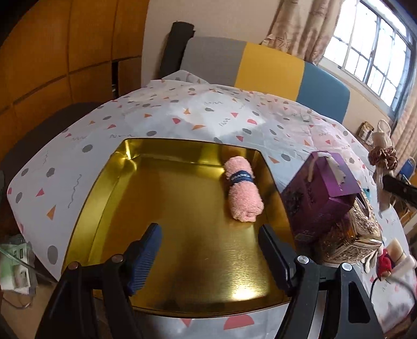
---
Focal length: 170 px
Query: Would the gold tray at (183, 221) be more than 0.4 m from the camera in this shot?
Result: Nope.
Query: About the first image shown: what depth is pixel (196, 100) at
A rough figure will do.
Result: 0.55 m.
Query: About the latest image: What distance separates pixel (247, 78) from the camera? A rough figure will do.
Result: 0.86 m.
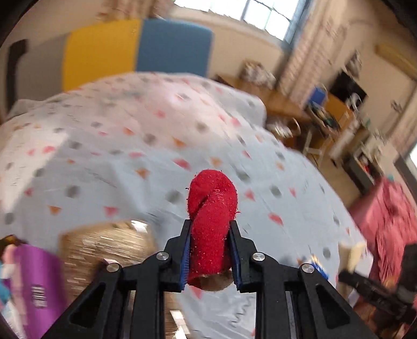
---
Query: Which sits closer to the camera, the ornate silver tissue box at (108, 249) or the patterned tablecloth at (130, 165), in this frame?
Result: The ornate silver tissue box.
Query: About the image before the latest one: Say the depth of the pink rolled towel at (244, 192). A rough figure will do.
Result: 0.24 m.
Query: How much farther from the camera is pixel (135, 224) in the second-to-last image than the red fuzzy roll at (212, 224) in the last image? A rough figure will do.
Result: 0.12 m.
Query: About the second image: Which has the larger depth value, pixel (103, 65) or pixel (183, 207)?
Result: Pixel (103, 65).
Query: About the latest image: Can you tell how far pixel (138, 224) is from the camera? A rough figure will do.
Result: 0.16 m.
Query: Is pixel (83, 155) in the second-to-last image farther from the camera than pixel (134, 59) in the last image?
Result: Nope.
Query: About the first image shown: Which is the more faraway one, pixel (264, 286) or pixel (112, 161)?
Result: Pixel (112, 161).
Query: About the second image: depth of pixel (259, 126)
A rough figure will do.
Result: 0.72 m.
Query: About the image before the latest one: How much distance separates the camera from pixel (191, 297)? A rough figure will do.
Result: 0.15 m.
